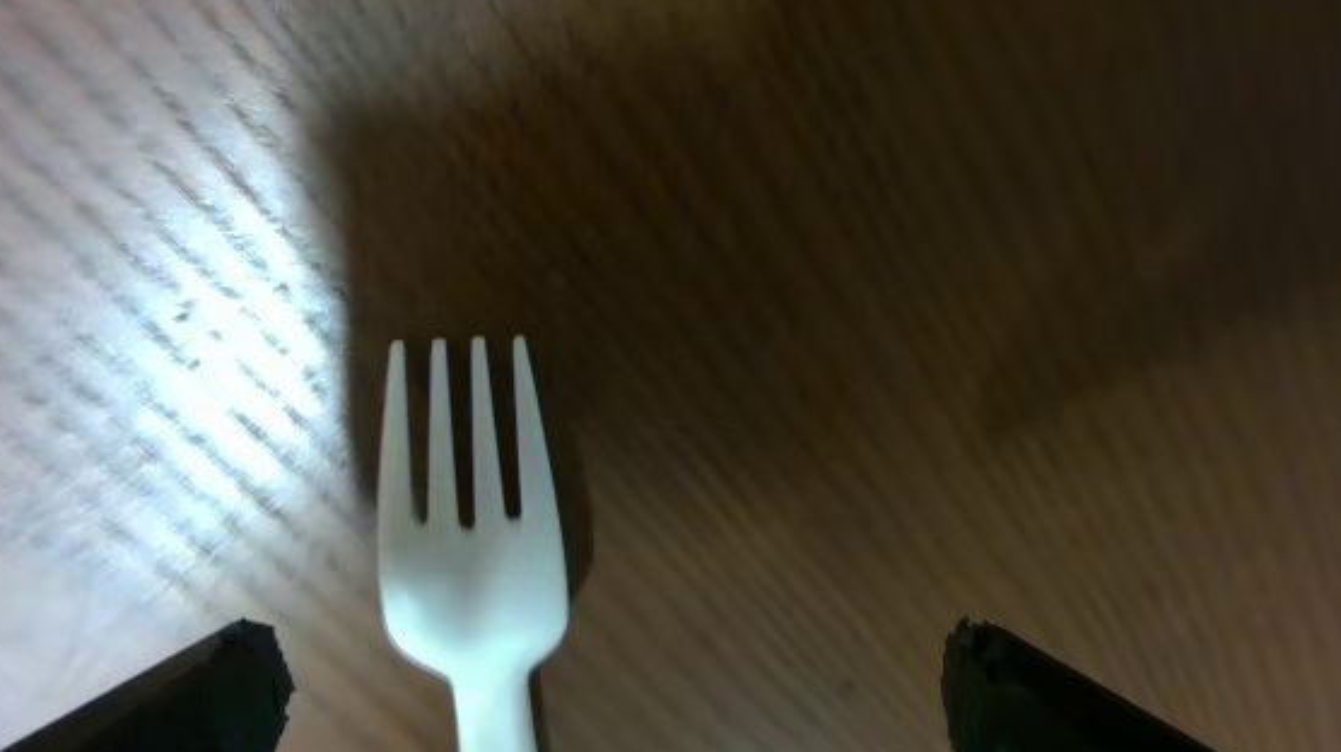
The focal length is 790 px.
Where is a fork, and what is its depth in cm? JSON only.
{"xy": [473, 582], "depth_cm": 11.0}
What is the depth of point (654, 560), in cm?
12.3
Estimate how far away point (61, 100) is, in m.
0.086
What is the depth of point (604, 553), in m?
0.122
